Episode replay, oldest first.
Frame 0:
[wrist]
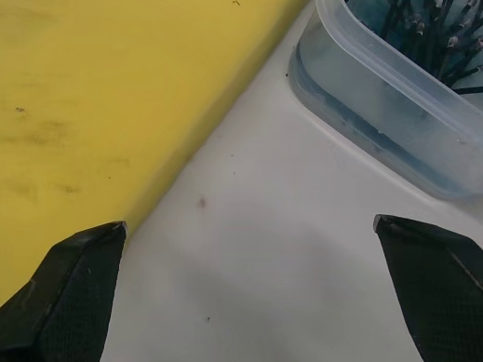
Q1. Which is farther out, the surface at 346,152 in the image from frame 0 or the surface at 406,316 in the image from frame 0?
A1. surface at 346,152 in the image from frame 0

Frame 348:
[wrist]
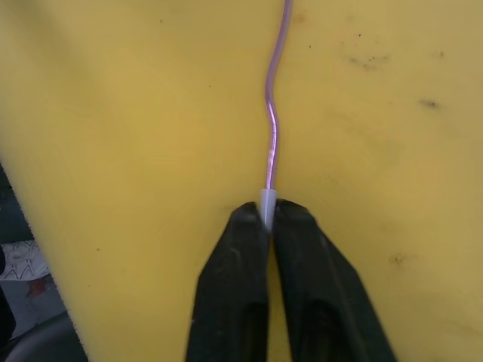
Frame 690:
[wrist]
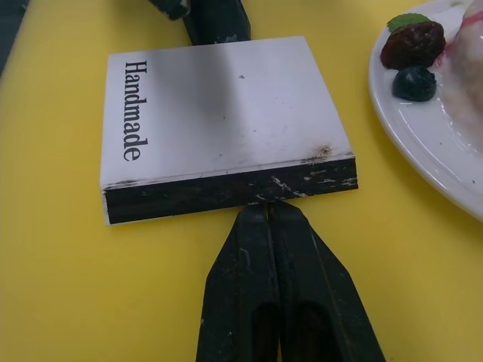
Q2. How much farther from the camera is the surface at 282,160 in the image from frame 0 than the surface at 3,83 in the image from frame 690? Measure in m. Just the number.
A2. 0.053

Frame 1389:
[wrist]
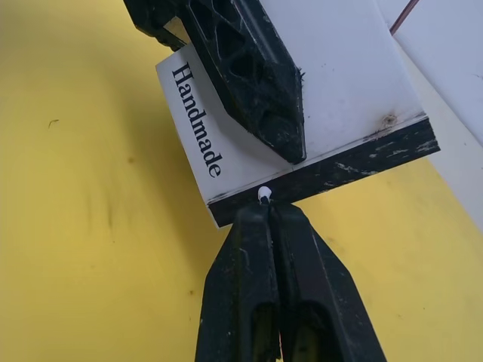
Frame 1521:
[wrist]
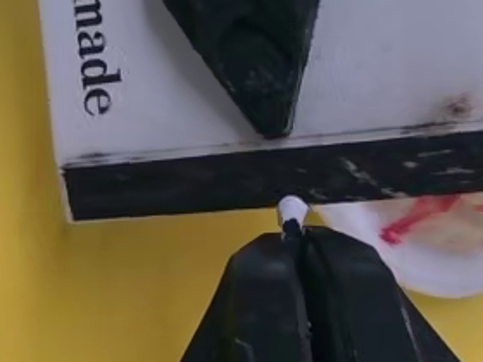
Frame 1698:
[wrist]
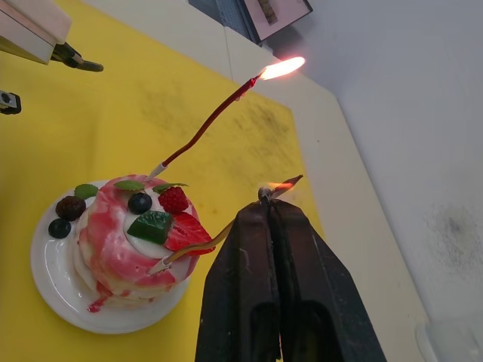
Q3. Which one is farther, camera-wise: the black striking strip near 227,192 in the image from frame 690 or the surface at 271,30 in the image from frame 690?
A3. surface at 271,30 in the image from frame 690

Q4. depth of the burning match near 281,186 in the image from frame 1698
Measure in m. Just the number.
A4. 0.112

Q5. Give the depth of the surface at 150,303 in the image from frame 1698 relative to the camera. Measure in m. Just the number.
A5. 0.217

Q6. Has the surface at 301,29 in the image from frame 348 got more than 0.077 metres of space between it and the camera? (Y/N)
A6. Y.

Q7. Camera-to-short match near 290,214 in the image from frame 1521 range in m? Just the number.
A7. 0.109

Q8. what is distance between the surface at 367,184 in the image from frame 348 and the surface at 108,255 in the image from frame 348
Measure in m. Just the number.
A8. 0.093

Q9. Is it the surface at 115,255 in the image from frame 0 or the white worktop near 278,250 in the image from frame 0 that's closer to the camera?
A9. surface at 115,255 in the image from frame 0

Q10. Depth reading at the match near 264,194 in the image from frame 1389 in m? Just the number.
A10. 0.109

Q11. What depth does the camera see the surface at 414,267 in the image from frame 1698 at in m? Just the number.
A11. 0.586

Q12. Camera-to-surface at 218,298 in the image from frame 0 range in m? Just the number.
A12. 0.153

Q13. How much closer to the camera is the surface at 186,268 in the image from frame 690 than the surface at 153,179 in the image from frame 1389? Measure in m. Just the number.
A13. 0.113

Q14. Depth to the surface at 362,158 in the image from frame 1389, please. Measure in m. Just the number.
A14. 0.097

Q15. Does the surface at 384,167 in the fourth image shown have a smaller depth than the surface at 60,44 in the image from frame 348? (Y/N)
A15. Y.

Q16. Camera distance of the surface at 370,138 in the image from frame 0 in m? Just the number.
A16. 0.188

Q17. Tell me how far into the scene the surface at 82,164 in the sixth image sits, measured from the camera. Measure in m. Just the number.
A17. 0.260

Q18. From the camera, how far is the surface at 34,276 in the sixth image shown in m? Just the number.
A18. 0.191

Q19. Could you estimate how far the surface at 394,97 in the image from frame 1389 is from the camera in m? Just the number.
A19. 0.092

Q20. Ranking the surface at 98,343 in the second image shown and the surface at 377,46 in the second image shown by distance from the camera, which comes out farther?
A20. surface at 377,46 in the second image shown

